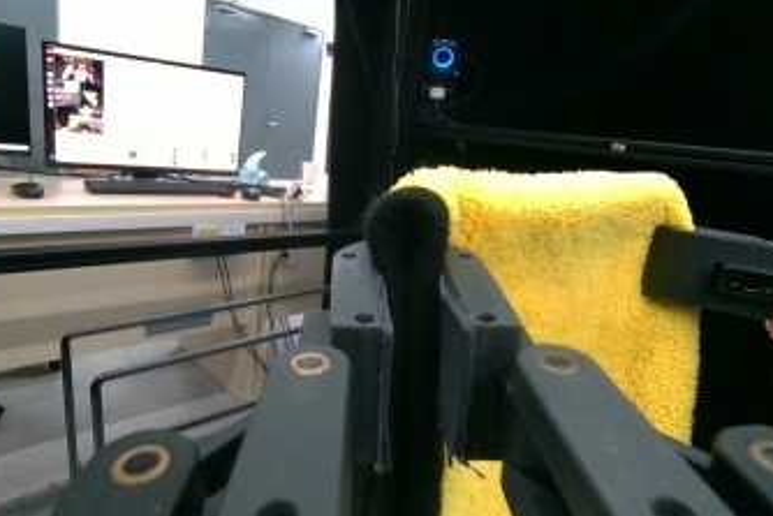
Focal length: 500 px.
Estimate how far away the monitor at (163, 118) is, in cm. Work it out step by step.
True size ~ 59.3 cm
Endpoints: (47, 101), (239, 130)
Size in pixels = sqrt((239 - 47)**2 + (130 - 101)**2) = 194 px
Distance = focal length * true size / size in pixels = 500 * 59.3 / 194 = 152.8 cm
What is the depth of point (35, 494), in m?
1.287
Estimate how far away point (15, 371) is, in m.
1.825
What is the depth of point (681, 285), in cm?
16.1
